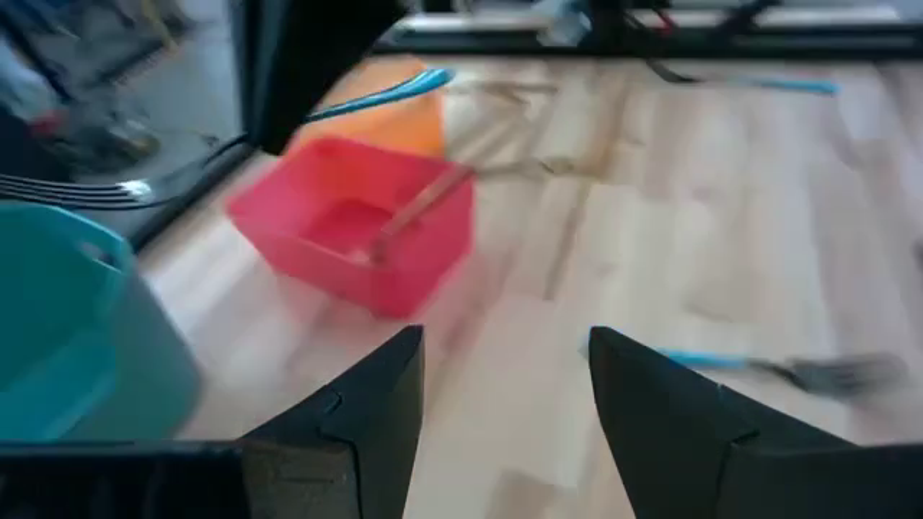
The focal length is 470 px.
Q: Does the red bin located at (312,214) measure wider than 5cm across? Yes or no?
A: Yes.
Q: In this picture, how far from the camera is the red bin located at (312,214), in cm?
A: Approx. 45.8cm.
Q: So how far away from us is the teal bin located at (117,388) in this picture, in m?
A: Approx. 0.266m.
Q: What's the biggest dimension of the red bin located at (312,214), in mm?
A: Approx. 191mm.
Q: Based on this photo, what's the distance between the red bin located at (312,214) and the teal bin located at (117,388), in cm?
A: Approx. 23.3cm.
